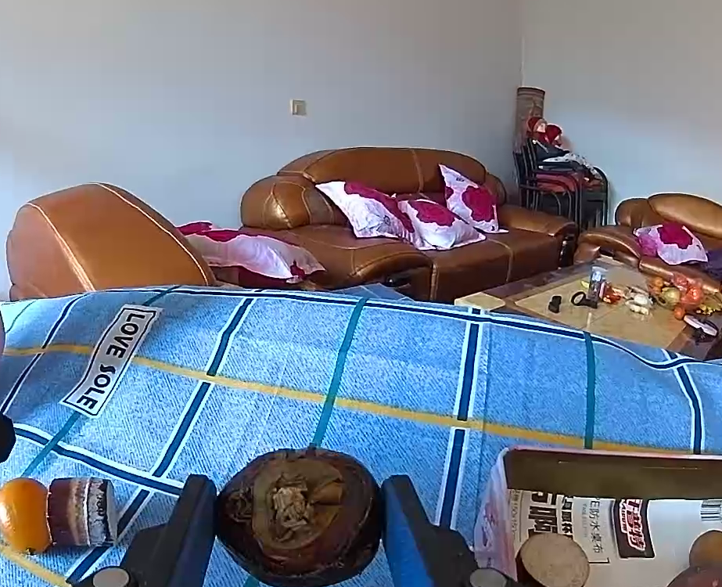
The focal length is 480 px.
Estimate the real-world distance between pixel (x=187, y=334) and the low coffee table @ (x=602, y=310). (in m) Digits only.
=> 1.55
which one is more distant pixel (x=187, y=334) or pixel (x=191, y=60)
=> pixel (x=191, y=60)
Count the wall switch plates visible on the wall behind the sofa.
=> There is one wall switch plate.
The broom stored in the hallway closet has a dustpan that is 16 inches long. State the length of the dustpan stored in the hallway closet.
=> The dustpan is 16 inches long.
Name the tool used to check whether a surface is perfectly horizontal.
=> a spirit level
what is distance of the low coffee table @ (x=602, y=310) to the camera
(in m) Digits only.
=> 1.53
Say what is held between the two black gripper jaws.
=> a round, dark brown object
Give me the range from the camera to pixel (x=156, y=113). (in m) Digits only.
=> 2.08
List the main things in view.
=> In view are brown leather sofas, white and pink floral pillows, a coffee table, stacked chairs, a blue checked cloth, an orange fruit, an open box and a dark round object in a gripper.
